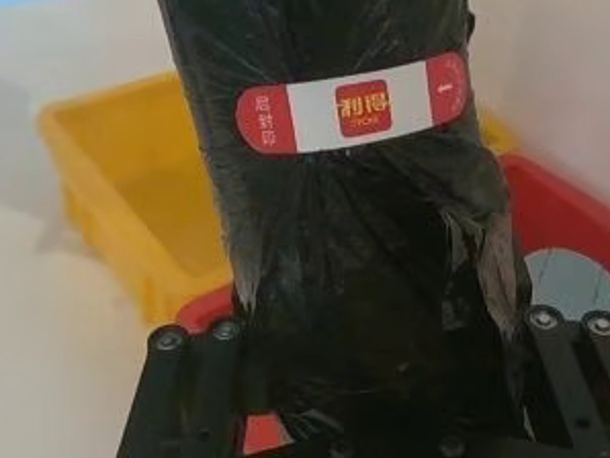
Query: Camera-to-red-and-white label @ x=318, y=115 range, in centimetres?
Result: Approx. 11.7 centimetres.
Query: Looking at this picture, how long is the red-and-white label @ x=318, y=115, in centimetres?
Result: Approx. 3.5 centimetres.
